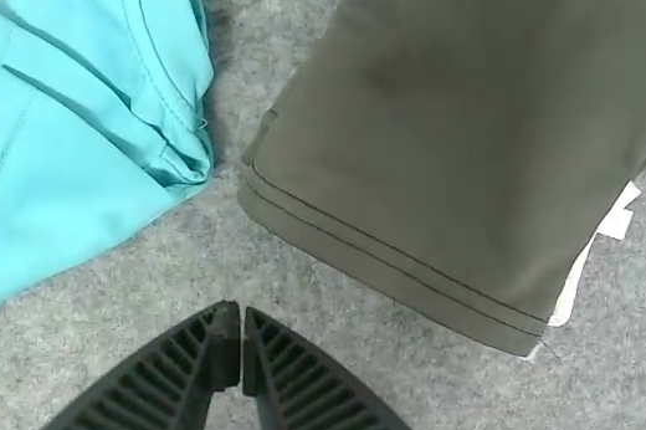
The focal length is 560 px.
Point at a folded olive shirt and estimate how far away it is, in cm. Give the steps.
Position in the image: (466, 116)
Edge pixels: (334, 15), (617, 195)
Size in the image = √((617 − 334)² + (195 − 15)²) = 335 px
Real size ≈ 13.5 cm
Distance = focal length × real size ÷ size in the image = 560 × 13.5 ÷ 335 = 22.6 cm
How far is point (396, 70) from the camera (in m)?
0.22
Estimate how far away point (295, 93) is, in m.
0.23
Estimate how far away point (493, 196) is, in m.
0.23
